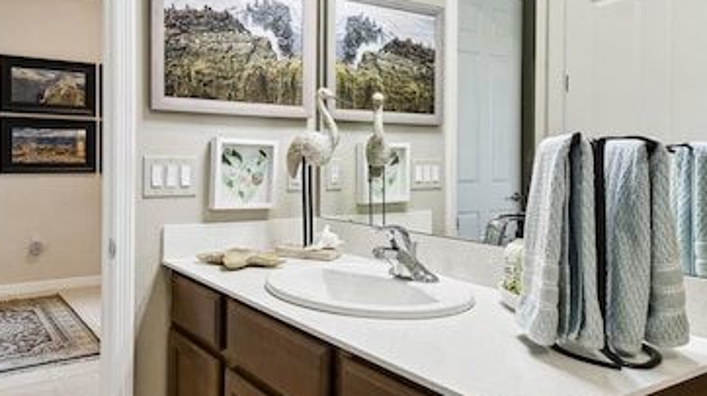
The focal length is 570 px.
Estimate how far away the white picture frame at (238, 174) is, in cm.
186.7
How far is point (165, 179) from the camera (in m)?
1.734
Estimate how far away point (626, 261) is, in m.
0.905
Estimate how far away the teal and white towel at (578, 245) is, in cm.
92.3
